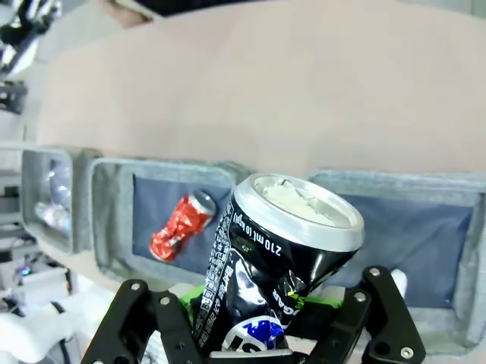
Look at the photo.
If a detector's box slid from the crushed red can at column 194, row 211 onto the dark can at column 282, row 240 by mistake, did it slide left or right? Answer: right
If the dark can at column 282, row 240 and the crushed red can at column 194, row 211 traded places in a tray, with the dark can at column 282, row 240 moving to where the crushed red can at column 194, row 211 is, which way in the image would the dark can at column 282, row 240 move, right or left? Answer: left
